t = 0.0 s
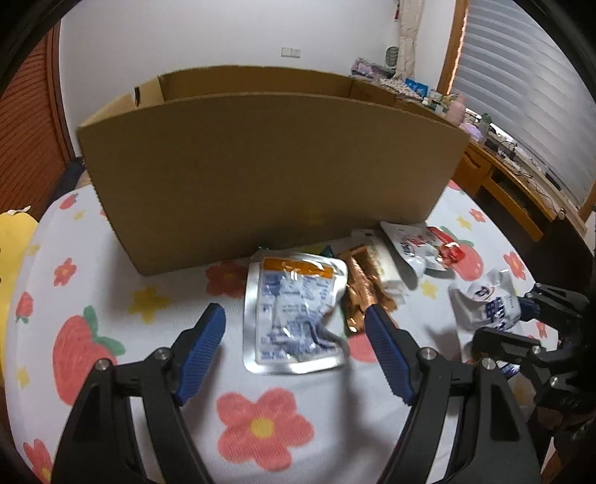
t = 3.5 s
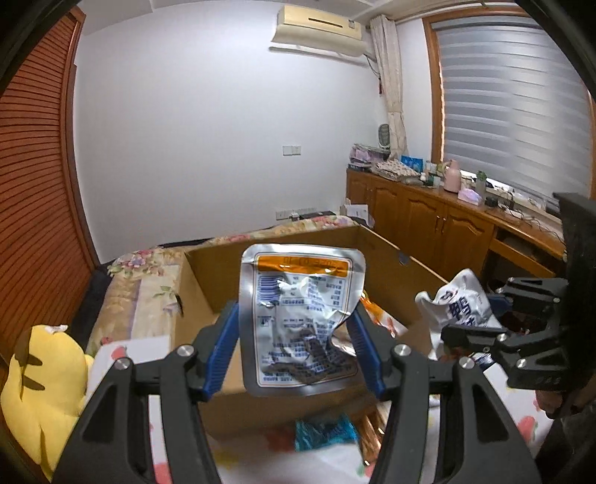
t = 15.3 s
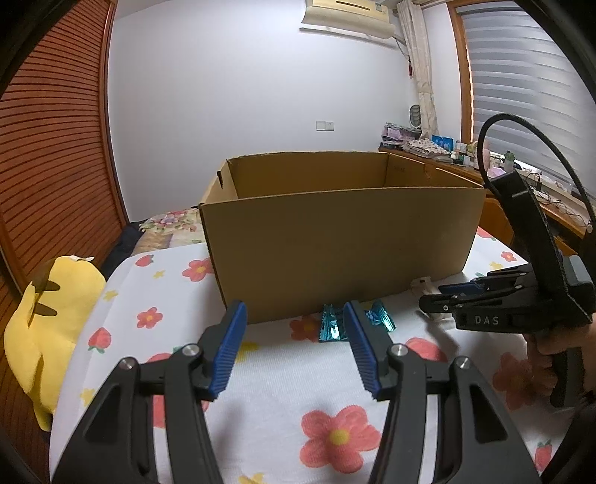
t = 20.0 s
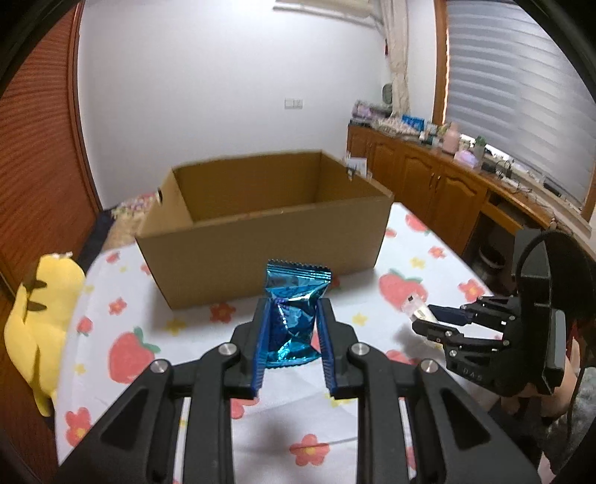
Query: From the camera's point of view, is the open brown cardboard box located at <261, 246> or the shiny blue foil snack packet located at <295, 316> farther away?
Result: the open brown cardboard box
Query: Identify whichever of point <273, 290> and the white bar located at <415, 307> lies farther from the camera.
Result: the white bar located at <415, 307>
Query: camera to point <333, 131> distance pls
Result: approximately 2.08 m
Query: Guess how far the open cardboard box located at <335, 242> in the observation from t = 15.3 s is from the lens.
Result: approximately 0.18 m
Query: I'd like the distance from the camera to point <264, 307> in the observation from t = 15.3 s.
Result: approximately 0.20 m
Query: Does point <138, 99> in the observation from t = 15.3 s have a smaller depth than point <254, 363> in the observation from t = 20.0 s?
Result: no
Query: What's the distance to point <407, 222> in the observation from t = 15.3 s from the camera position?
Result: approximately 0.19 m
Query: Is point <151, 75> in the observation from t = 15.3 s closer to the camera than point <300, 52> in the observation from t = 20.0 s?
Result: yes
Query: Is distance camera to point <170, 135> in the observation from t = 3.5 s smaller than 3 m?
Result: yes
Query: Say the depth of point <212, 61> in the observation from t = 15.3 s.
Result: approximately 1.32 m
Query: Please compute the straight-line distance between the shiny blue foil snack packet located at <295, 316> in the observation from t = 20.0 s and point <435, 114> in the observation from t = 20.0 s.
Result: approximately 2.13 m
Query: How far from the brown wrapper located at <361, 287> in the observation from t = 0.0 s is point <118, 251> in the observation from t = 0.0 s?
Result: approximately 0.21 m
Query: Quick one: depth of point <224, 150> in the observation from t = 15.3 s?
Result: approximately 1.76 m
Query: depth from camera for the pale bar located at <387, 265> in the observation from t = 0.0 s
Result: approximately 0.18 m
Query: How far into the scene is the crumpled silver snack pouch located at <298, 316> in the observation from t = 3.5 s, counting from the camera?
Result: approximately 0.10 m
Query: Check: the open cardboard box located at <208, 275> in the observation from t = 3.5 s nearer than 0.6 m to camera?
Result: yes
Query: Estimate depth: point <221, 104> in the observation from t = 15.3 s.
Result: approximately 1.55 m
